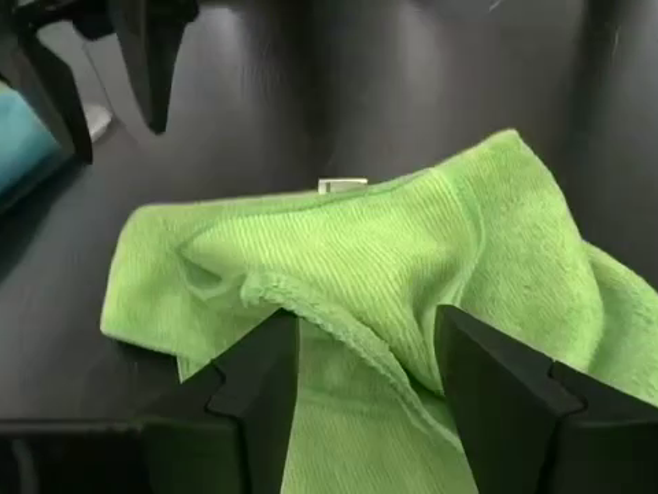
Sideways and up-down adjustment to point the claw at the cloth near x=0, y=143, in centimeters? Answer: left 23.3, up 2.3
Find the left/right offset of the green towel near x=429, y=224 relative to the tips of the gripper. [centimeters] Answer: right 3.0
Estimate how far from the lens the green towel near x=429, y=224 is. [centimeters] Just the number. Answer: 17.7
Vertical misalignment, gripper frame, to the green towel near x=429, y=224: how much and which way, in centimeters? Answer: up 0.5
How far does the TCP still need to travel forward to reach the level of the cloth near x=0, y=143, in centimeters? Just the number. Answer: 20.7
